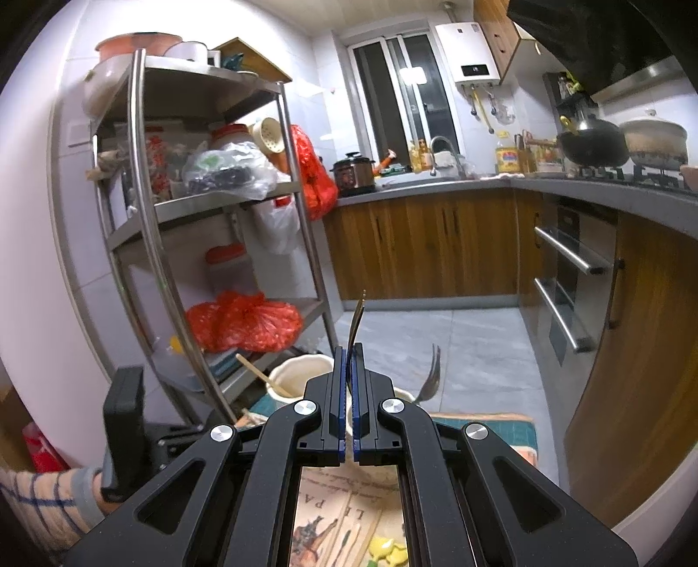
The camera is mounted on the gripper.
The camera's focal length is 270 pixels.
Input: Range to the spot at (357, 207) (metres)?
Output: Close to 1.58 m.
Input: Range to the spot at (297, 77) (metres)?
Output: Close to 1.43 m.
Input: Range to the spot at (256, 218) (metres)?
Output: Close to 1.04 m.
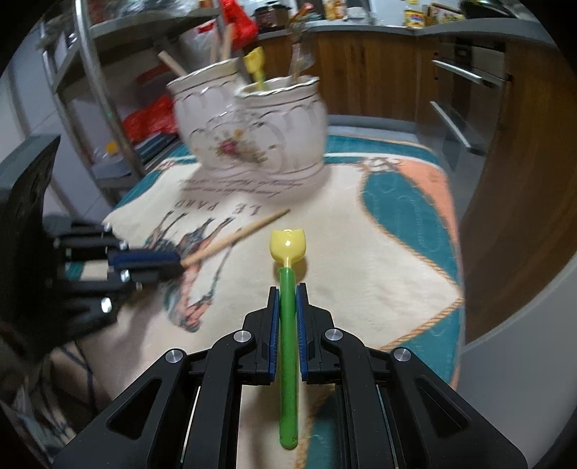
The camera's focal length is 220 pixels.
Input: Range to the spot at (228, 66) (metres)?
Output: Close to 0.17 m.
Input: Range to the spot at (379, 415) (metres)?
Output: Close to 0.04 m.
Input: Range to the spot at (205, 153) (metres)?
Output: Close to 0.22 m.
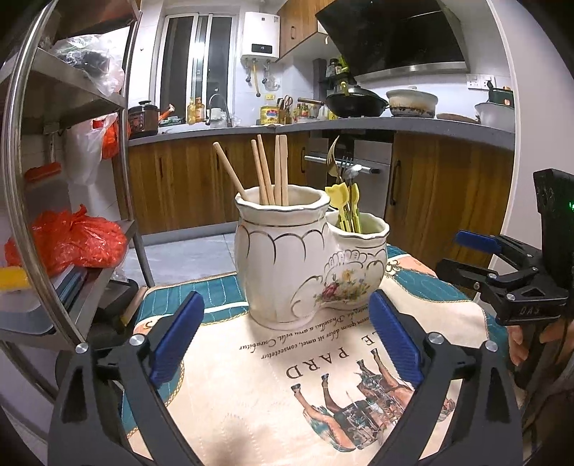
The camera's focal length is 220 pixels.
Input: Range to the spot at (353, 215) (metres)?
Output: Close to 0.26 m.
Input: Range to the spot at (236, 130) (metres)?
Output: Close to 1.36 m.
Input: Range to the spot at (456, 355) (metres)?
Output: Close to 0.05 m.
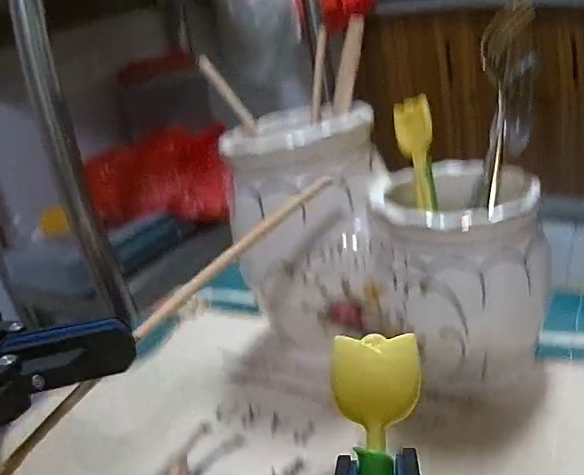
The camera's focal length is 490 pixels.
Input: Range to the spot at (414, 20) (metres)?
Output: Close to 1.48 m.
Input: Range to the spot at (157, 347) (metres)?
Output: Close to 0.34 m.
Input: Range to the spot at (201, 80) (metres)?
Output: Close to 0.92 m.
